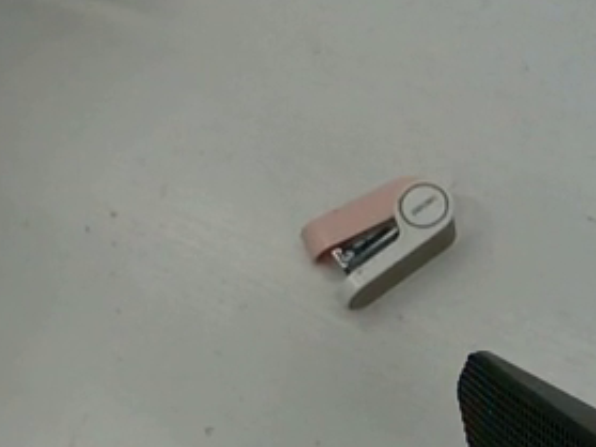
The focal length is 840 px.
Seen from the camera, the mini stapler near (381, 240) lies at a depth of 370 millimetres.
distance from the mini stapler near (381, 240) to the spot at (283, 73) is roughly 115 millimetres
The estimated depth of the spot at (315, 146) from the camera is 418 millimetres.
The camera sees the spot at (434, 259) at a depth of 385 millimetres.
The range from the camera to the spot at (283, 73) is 436 millimetres.
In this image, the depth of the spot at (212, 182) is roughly 422 millimetres.
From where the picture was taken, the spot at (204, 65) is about 448 millimetres away.
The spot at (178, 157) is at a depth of 432 millimetres.
